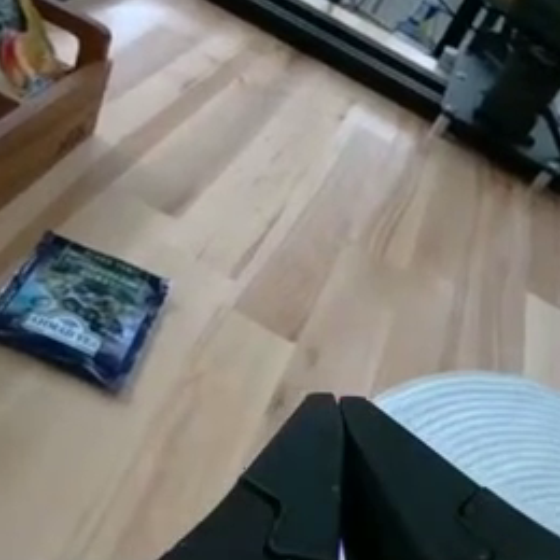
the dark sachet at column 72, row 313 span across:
64 mm
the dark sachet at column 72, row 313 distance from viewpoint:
306 mm
